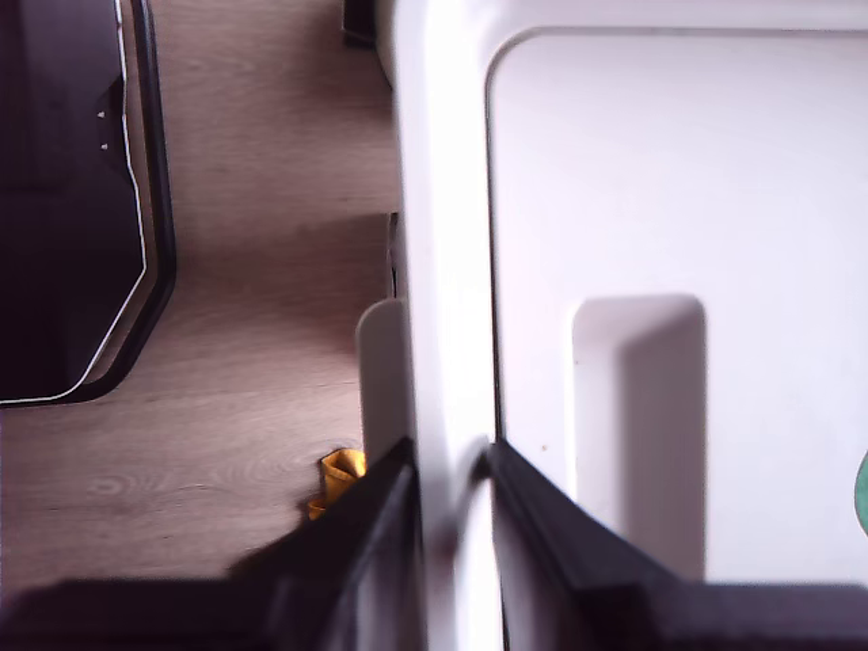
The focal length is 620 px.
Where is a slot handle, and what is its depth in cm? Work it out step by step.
Location: (638, 407)
Endpoints: (570, 435), (705, 436)
Apparent span = √((705 - 570)² + (436 - 435)²) = 135 px
Actual span ≈ 3.2 cm
Depth = focal length · actual span / apparent span = 620 · 3.2 / 135 = 14.7 cm
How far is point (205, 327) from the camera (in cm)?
74.8
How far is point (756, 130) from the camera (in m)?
0.135
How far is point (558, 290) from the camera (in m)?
0.132
